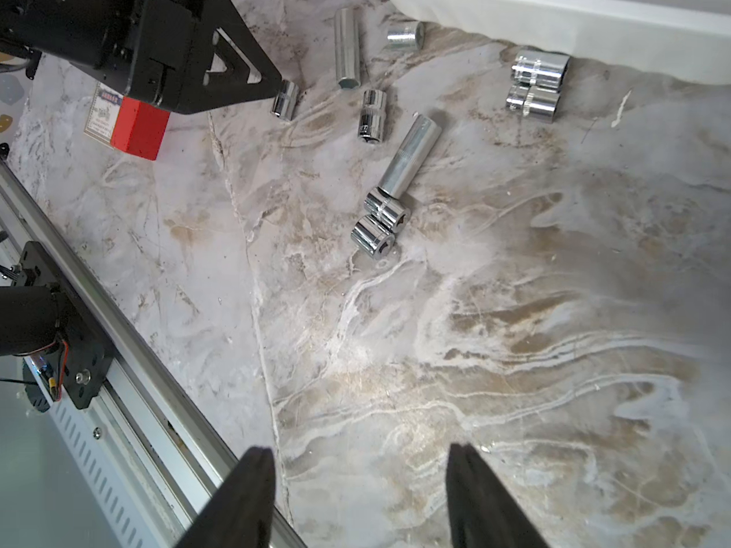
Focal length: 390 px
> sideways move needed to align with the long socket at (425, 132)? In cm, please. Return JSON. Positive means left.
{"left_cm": -3.6}
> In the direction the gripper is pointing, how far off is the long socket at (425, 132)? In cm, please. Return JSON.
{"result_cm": 17.3}
